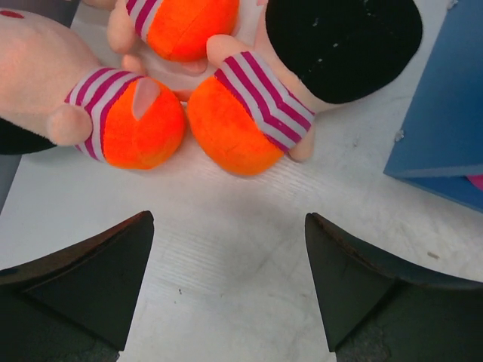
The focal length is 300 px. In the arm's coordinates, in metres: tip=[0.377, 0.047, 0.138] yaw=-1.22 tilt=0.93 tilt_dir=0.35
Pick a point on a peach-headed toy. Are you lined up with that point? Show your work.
Peach-headed toy: pixel (118, 115)
Going straight down, the gripper lands at: (237, 208)
Error right in the picture: about -0.075 m
Error up in the picture: about 0.063 m
Picture right, in the arm's axes = (cos(yaw), sin(yaw)) = (cos(-1.22), sin(-1.22)) = (0.344, -0.939)
Picture up, in the arm's axes = (-sin(yaw), cos(yaw)) = (0.939, 0.344)
Move = error right * picture right + error up * picture up = -0.075 * (0.344, -0.939) + 0.063 * (0.939, 0.344) = (0.033, 0.092) m
Goal = tip + move = (0.377, 0.047) + (0.033, 0.092) = (0.410, 0.139) m
Length of the move = sqrt(0.033^2 + 0.092^2) = 0.098 m
Lined up (within 0.02 m)? 0.098 >= 0.02, so no
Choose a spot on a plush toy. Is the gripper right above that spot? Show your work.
Plush toy: pixel (322, 54)
Going straight down, the gripper lands at: (237, 208)
Error right in the picture: about 0.056 m
Error up in the picture: about 0.101 m
Picture right, in the arm's axes = (cos(yaw), sin(yaw)) = (cos(-1.22), sin(-1.22)) = (0.344, -0.939)
Picture up, in the arm's axes = (-sin(yaw), cos(yaw)) = (0.939, 0.344)
Move = error right * picture right + error up * picture up = 0.056 * (0.344, -0.939) + 0.101 * (0.939, 0.344) = (0.114, -0.018) m
Goal = tip + move = (0.377, 0.047) + (0.114, -0.018) = (0.491, 0.029) m
Length of the move = sqrt(0.114^2 + (-0.018)^2) = 0.115 m
Lined up (within 0.02 m)? 0.115 >= 0.02, so no
